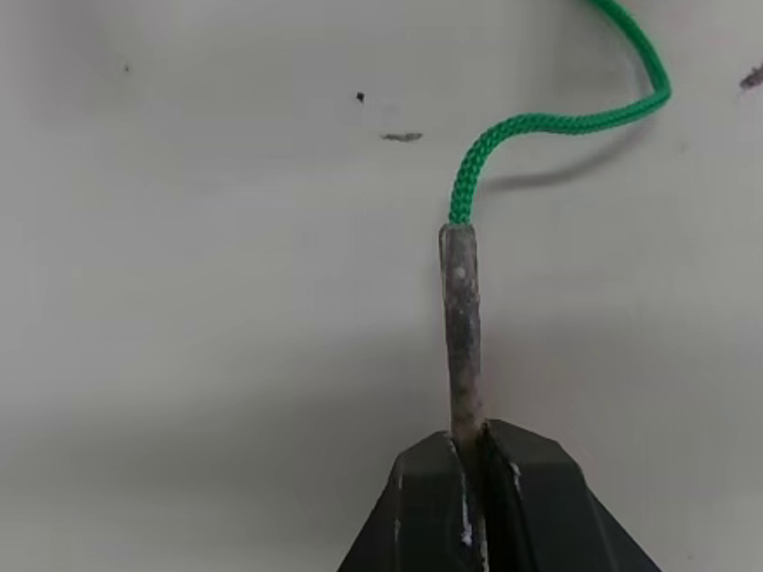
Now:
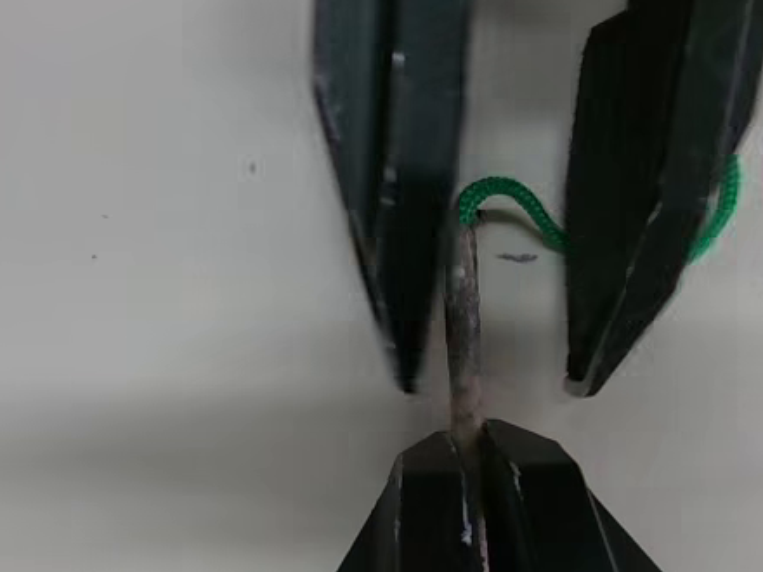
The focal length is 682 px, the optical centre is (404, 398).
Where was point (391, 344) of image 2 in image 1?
moved
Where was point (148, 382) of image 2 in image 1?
[40, 287]
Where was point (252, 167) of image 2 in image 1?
[127, 66]
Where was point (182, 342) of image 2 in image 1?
[72, 244]
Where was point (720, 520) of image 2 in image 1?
[630, 376]
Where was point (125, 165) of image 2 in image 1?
out of view
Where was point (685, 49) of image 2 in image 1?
moved
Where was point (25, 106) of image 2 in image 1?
out of view
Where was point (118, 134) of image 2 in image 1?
out of view
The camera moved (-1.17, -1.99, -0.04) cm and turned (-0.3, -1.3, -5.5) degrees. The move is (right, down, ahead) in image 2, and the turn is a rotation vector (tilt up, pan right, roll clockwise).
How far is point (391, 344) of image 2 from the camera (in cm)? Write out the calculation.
Same point in image 1: it moved, so can't triangulate
Estimated depth ≈ 8.6 cm
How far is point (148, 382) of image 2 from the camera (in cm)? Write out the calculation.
Same point in image 1: (40, 287)
Lens distortion: small
Corrected for the turn = (40, 287) rotated by (0.3, 1.3, 5.5) degrees = (72, 251)
Shift in y = 251 − 382 = -131 px
Pixels from centre = 251 − 398 = -147 px
Depth = (focal length × move down − pixels from centre × move ahead) ÷ shift = (682 × (-1.99) − (-147) × (-0.04)) ÷ (-131) = (-1357.18 − 5.88) ÷ (-131) = -1363.06 ÷ (-131) = 10.4 cm
